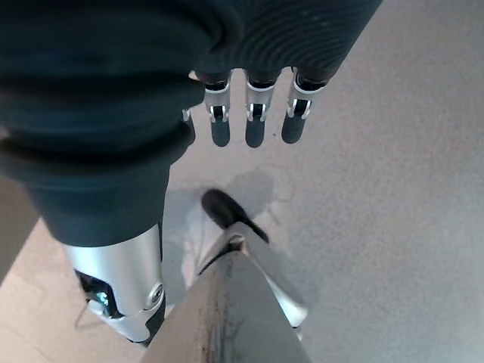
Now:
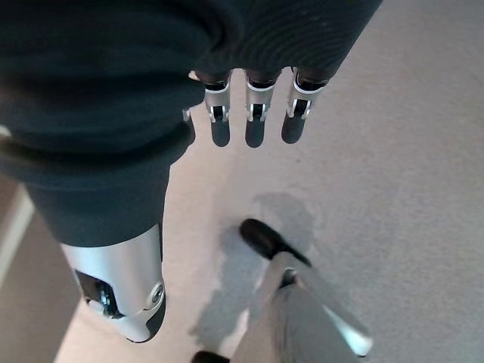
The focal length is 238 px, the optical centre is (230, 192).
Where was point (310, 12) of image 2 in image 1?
on the gripper
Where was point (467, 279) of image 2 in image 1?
[410, 269]
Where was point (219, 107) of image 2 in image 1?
on the gripper
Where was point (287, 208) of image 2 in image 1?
[255, 181]
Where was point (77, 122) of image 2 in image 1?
on the gripper
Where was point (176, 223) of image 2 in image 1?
hidden
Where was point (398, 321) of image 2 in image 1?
[340, 299]
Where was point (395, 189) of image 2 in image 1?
[361, 176]
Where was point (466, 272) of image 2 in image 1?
[410, 263]
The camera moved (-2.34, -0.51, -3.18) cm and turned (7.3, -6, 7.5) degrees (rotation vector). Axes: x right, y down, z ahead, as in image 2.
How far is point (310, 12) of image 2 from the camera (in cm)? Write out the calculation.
Match in image 1: it moves with the camera, so can't triangulate
Depth ≈ 6.9 cm
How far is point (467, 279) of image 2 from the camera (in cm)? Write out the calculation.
Match in image 1: (410, 269)
Lens distortion: small
With the camera's turn undone = (410, 269) rotated by (-7.3, 6, -7.5) degrees = (475, 283)
Disparity in x = 475 − 467 = 8 px, too small to triangulate
Depth ≈ 50.3 cm
